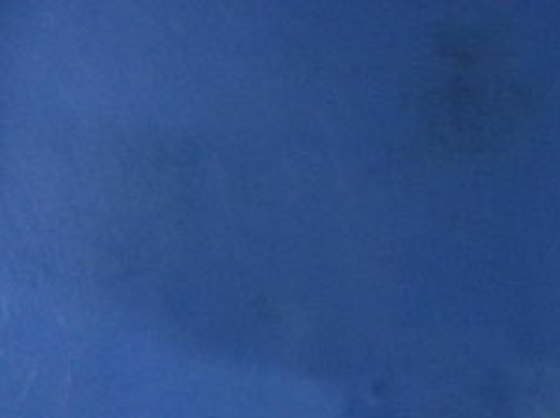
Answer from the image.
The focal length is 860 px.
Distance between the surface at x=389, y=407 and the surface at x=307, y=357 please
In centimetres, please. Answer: 2.0 centimetres
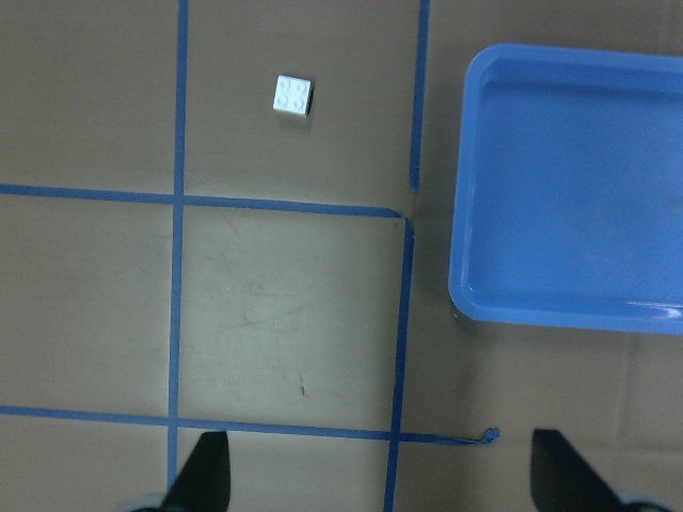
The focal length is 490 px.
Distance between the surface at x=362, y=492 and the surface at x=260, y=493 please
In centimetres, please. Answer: 11.2 centimetres
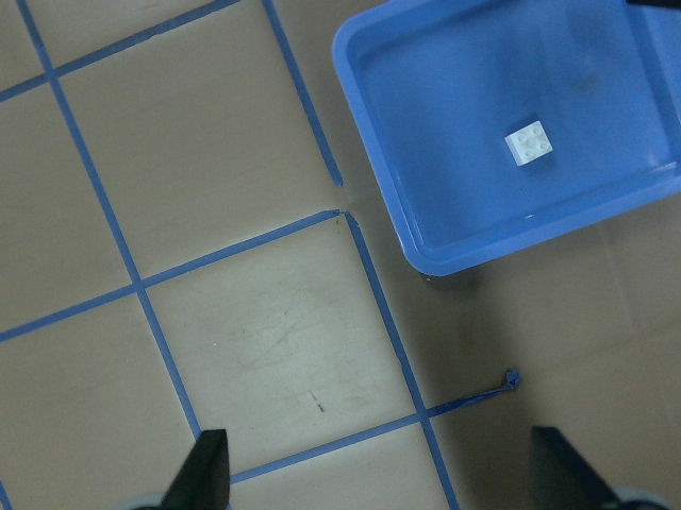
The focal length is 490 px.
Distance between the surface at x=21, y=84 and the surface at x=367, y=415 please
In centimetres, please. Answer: 51.2 centimetres
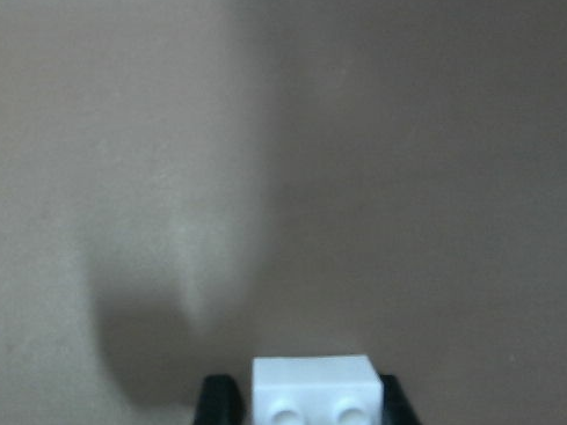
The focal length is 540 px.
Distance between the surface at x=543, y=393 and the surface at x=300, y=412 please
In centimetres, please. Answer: 7.6 centimetres
